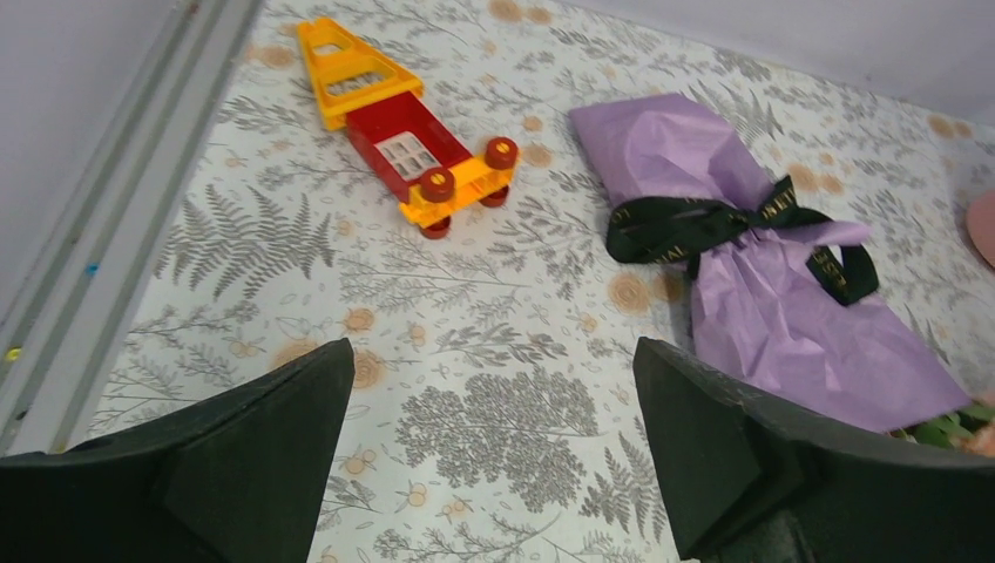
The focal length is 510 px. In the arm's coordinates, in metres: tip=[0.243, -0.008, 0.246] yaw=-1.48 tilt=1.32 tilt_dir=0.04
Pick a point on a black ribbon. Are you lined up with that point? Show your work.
Black ribbon: at (664, 229)
Going straight down, the gripper lands at: (419, 452)
Gap right in the picture: about 0.193 m
Gap up in the picture: about 0.185 m
Picture right, in the arm's axes = (cos(yaw), sin(yaw)) = (cos(-1.48), sin(-1.48)) = (0.091, -0.996)
Picture up, in the arm's axes = (-sin(yaw), cos(yaw)) = (0.996, 0.091)
Move = gap right * picture right + gap up * picture up = 0.193 * (0.091, -0.996) + 0.185 * (0.996, 0.091) = (0.202, -0.175) m
Goal = tip + move = (0.243, -0.008) + (0.202, -0.175) = (0.445, -0.183) m
Length of the move = sqrt(0.202^2 + (-0.175)^2) = 0.267 m
Lined up (within 0.02 m)? 0.267 >= 0.02, so no
